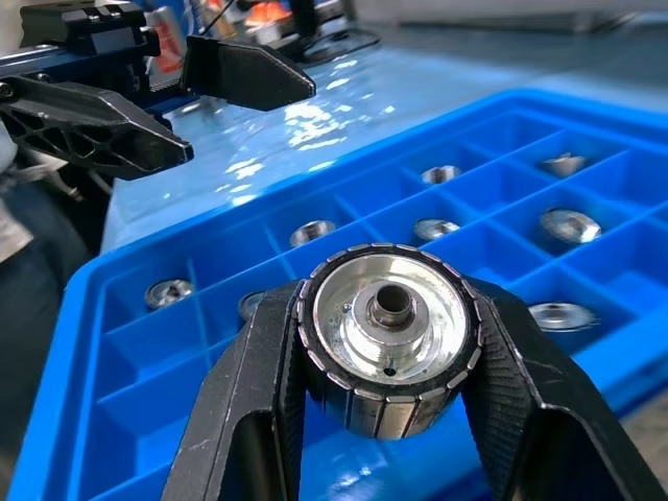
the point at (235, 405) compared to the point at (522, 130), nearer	the point at (235, 405)
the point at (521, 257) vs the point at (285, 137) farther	the point at (285, 137)
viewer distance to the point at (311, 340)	2.9 inches
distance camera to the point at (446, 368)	2.8 inches
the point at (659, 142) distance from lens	8.8 inches
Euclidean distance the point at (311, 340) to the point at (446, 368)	0.9 inches
